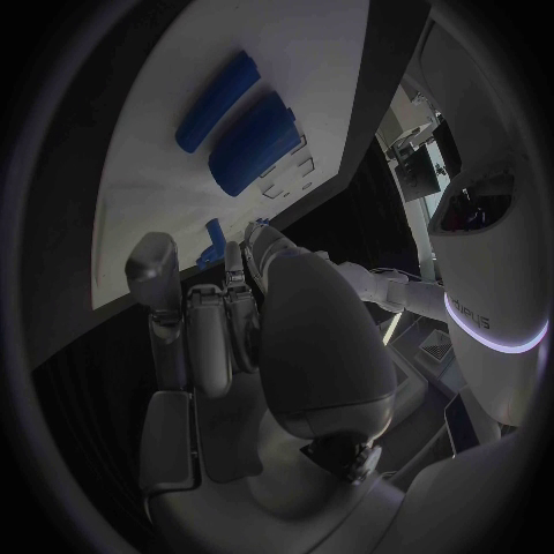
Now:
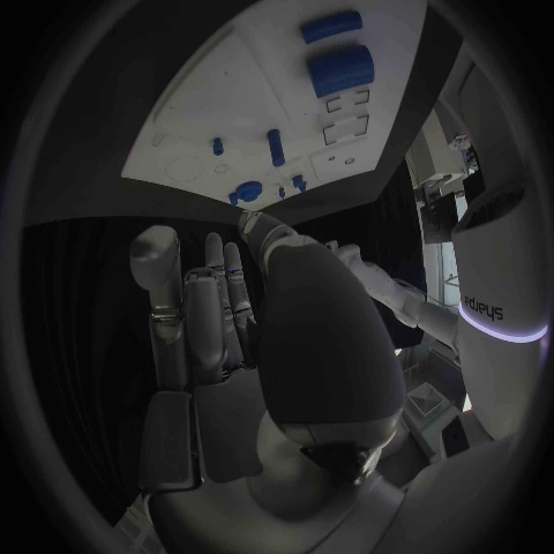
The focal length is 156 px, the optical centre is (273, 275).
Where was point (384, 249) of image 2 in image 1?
[367, 224]
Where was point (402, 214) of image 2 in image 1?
[377, 183]
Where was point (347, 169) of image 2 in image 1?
[307, 189]
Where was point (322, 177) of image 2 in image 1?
[283, 206]
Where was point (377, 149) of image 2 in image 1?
[335, 161]
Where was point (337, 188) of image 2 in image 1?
[303, 202]
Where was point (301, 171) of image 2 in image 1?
[259, 215]
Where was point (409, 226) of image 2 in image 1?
[387, 193]
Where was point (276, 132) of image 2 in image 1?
[214, 220]
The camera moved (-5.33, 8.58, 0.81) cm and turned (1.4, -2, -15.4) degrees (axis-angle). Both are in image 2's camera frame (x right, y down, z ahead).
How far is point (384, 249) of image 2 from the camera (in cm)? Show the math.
Same point in image 1: (367, 224)
Lens distortion: too large to triangulate
Depth by eye ≈ 114.8 cm
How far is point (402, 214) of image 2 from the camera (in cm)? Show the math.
Same point in image 1: (377, 183)
Lens distortion: too large to triangulate
Depth by eye ≈ 103.9 cm
